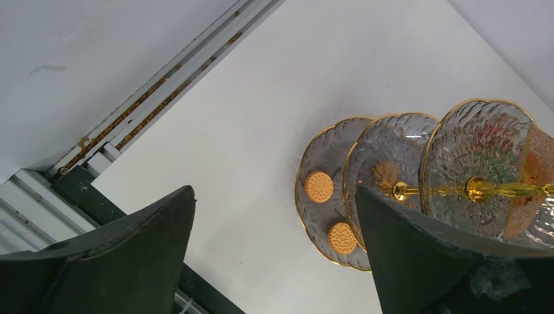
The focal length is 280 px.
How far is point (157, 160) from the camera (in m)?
0.404
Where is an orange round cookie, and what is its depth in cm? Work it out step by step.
Pixel: (343, 242)
Edge pixels: (334, 224), (349, 253)
Size in pixels = sqrt((349 - 334)^2 + (253 - 224)^2) = 33 px
Actual size: about 4.8 cm
Depth = focal length * actual size / size in pixels = 280 * 4.8 / 33 = 40.7 cm
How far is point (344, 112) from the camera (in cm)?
48.6
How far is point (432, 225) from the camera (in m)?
0.092
